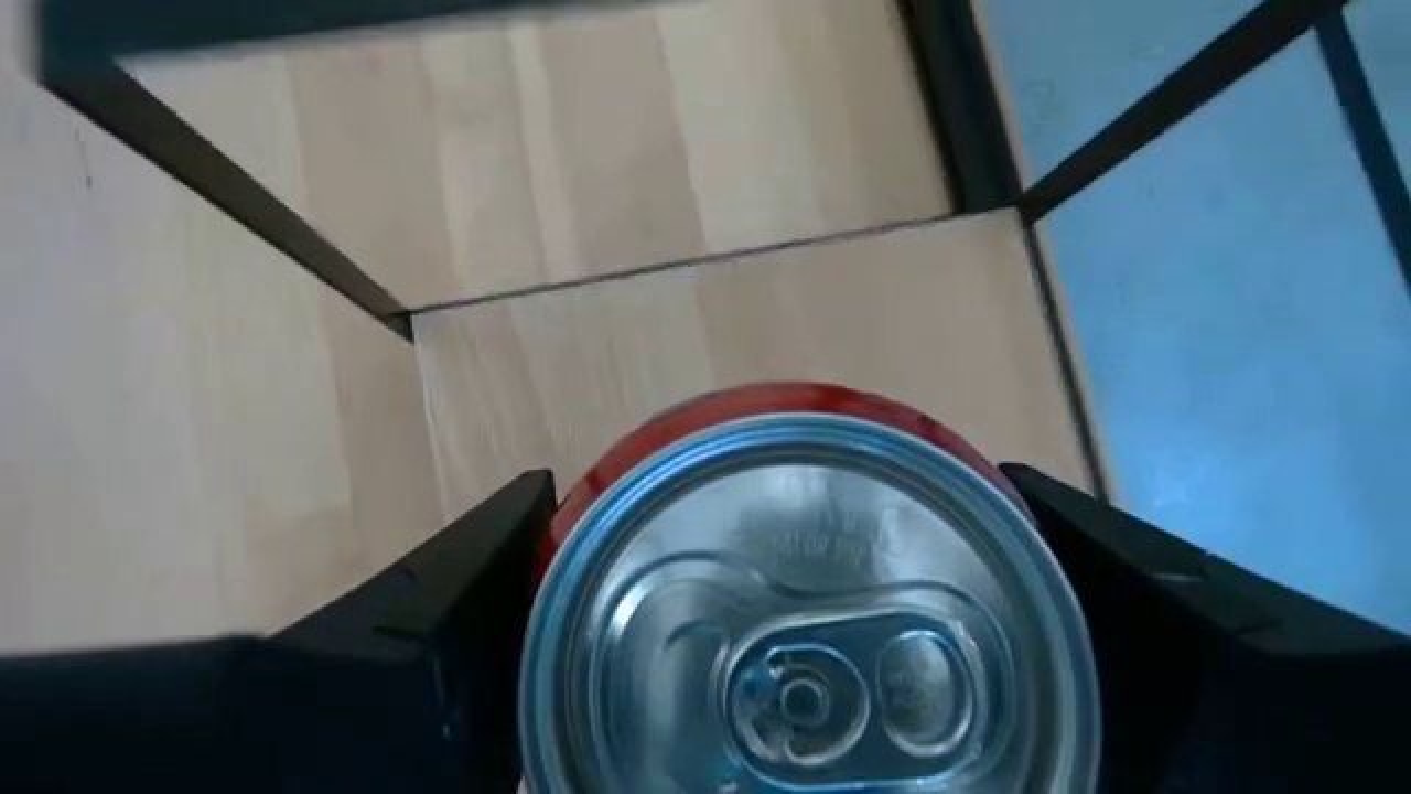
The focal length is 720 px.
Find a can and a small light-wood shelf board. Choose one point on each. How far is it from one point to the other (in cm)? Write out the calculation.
Can: at (805, 631), depth ≈ 6.8 cm
Small light-wood shelf board: at (894, 312), depth ≈ 22.5 cm
Gap across the image ≈ 7.1 cm
Depth gap = 22.5 − 6.8 = 15.7 cm
Total distance = √(gap across the image² + depth gap²) = √(7.1² + 15.7²) = 17.2 cm
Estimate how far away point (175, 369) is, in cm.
24.8
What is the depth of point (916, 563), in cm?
7.0
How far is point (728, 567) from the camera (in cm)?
6.9
